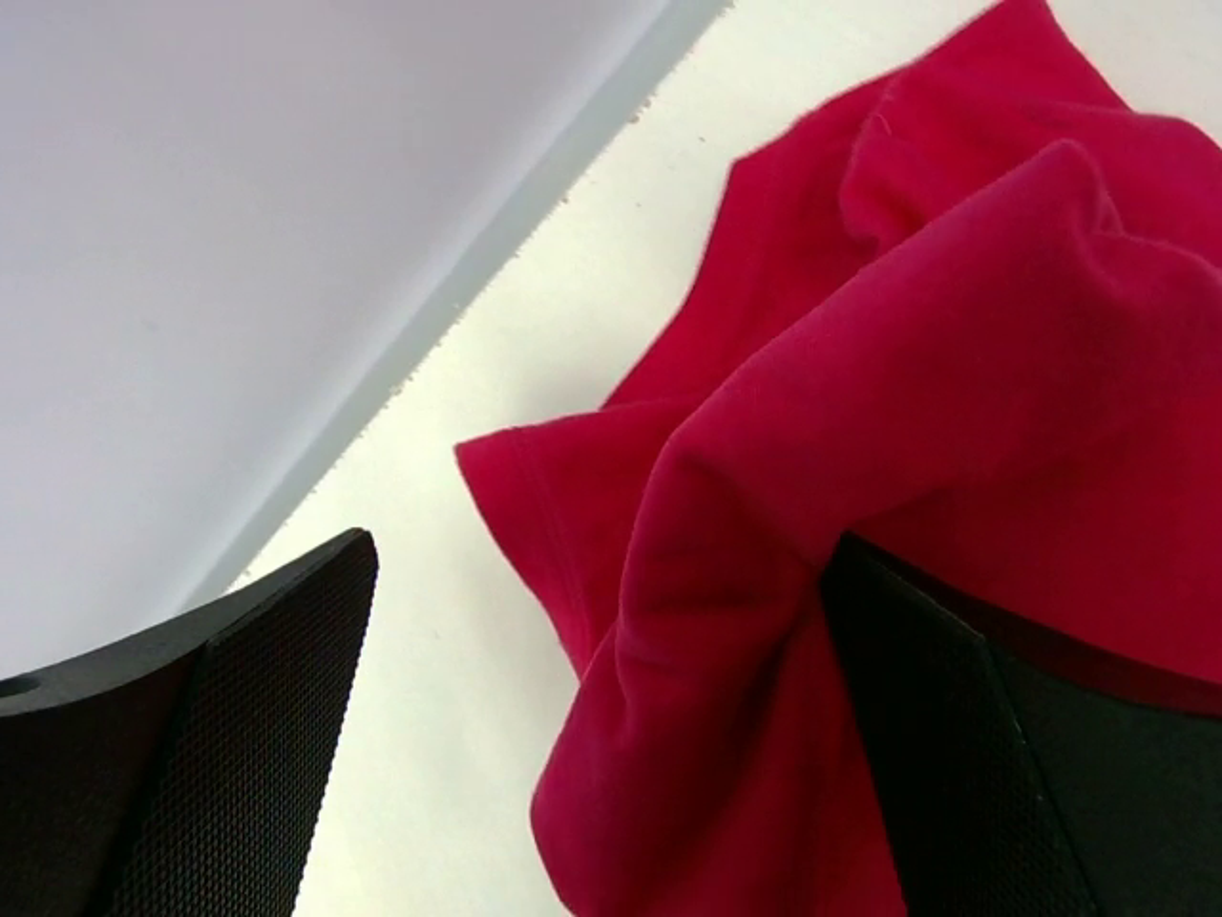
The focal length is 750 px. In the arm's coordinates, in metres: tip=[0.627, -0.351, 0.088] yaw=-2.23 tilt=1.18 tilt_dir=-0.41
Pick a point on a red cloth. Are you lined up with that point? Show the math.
Red cloth: pixel (940, 348)
Going straight down, the gripper lands at: (714, 576)
Gap right in the image ≈ 0.067 m
Gap up in the image ≈ 0.026 m
Image right, in the arm's axes = (cos(yaw), sin(yaw)) = (cos(-2.23), sin(-2.23)) = (-0.612, -0.790)
Image up, in the arm's axes = (-sin(yaw), cos(yaw)) = (0.790, -0.612)
Move = gap right * image right + gap up * image up = 0.067 * (-0.612, -0.790) + 0.026 * (0.790, -0.612) = (-0.020, -0.069) m
Goal = tip + move = (0.627, -0.351) + (-0.020, -0.069) = (0.607, -0.420) m
Distance to move = sqrt((-0.020)^2 + (-0.069)^2) = 0.072 m
Lined up (within 0.02 m)? 0.072 >= 0.02, so no
